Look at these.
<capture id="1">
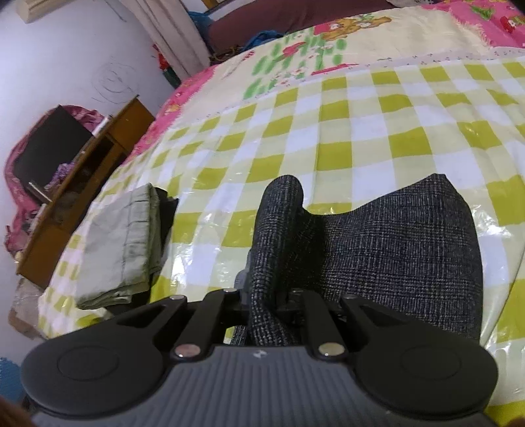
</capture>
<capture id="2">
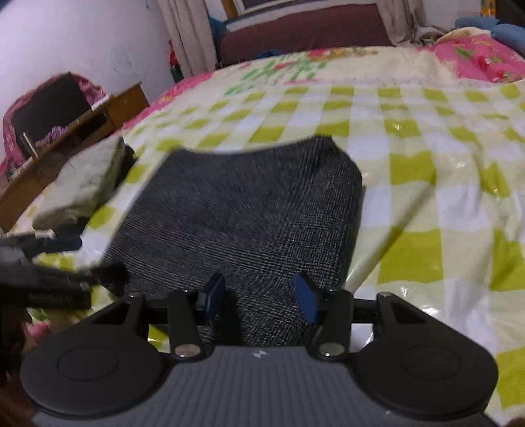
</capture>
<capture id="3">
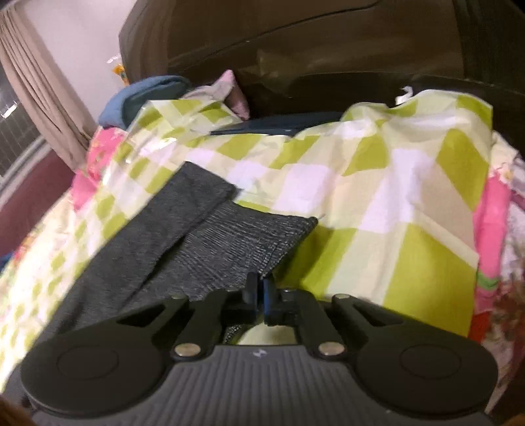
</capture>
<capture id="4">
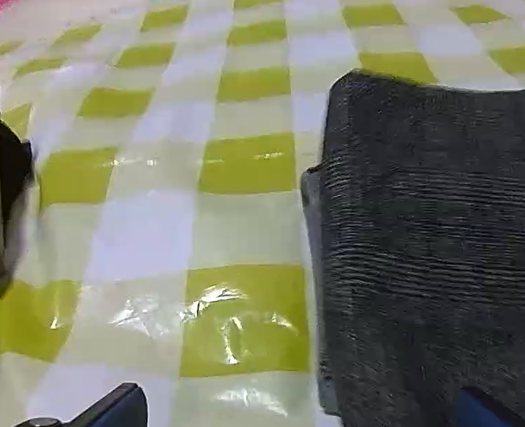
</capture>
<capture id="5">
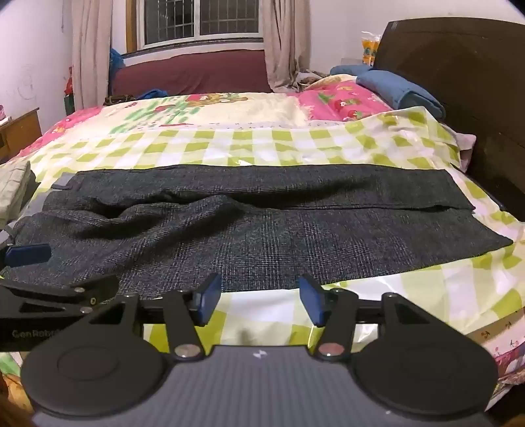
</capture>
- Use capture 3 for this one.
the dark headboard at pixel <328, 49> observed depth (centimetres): 33.4
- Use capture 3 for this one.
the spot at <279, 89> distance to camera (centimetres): 47.7
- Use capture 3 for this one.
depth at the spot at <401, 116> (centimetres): 21.9
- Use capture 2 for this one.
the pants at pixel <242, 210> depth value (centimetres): 21.9
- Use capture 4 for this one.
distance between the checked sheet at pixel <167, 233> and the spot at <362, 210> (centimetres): 11.6
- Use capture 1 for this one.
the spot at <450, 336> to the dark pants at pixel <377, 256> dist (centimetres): 12.3
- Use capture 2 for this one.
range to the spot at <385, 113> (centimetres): 34.2
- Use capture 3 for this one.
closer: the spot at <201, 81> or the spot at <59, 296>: spot at <59, 296>
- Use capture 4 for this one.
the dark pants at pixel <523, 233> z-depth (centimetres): 18.2
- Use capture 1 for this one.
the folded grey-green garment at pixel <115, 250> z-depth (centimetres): 34.1
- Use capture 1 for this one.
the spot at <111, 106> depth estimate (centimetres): 164.8
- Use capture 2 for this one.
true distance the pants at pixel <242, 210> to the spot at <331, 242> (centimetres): 8.5
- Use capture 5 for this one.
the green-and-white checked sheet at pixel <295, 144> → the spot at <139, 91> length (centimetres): 206.1
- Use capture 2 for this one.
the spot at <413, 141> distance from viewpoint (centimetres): 25.6
